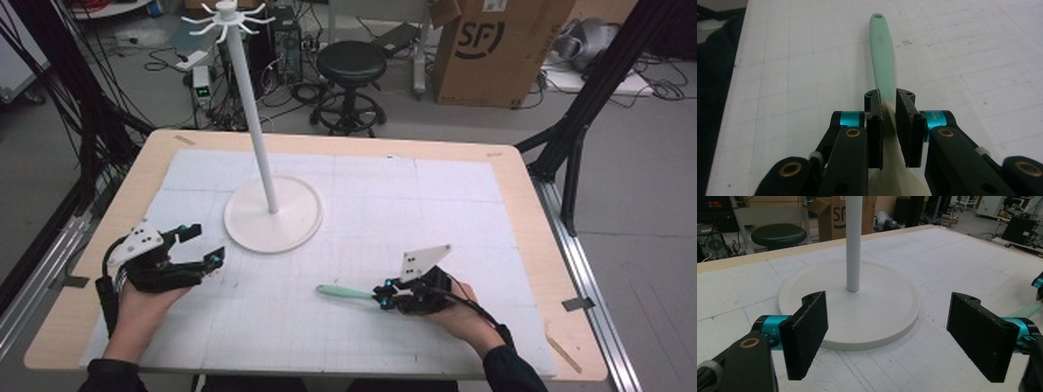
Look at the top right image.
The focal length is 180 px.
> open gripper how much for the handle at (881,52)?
0.018 meters
